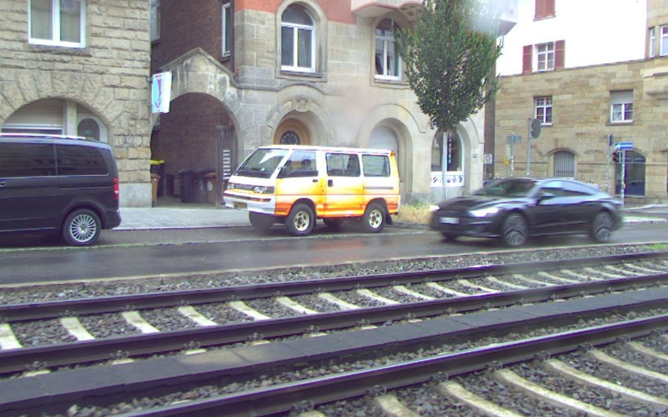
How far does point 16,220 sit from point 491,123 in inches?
1498

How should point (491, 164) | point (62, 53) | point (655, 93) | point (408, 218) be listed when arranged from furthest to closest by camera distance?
point (491, 164)
point (655, 93)
point (408, 218)
point (62, 53)

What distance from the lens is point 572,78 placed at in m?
39.6

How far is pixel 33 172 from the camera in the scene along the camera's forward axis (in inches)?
388

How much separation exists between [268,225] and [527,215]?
5.64m

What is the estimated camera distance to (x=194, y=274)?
7867mm

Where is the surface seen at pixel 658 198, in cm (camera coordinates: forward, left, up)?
(3658, -1707, 63)

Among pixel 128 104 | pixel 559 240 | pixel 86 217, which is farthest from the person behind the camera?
pixel 128 104

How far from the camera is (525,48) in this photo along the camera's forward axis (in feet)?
137

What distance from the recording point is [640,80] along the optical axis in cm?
3659

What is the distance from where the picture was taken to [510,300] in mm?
8013

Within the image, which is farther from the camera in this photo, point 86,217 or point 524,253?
point 524,253

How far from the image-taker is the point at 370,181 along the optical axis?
49.5 ft

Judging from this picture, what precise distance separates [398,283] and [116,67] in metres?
10.3

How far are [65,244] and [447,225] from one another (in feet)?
26.8

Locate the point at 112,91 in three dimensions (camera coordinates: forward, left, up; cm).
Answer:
(1536, 575, 292)

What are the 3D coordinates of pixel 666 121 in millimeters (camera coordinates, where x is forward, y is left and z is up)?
(35944, -17270, 4485)

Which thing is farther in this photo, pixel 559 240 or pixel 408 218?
pixel 408 218

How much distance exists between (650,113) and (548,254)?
94.9 ft

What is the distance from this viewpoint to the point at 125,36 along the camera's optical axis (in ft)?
50.9

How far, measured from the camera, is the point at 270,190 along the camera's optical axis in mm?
13219

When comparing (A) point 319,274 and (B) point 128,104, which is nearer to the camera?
(A) point 319,274

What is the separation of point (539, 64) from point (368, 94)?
24.0 m
